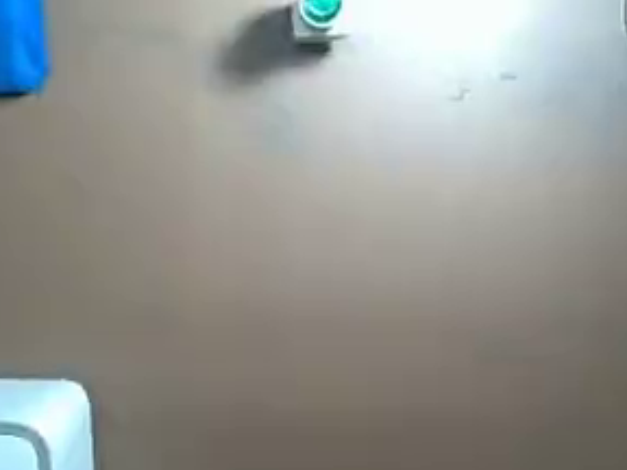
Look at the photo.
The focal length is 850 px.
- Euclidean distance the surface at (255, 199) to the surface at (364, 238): 0.080 m
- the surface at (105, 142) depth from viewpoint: 0.581 m
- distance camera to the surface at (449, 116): 0.582 m
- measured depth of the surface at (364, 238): 0.589 m
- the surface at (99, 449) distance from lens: 0.602 m
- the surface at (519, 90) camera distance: 0.581 m
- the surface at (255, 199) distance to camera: 0.586 m
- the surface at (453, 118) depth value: 0.582 m
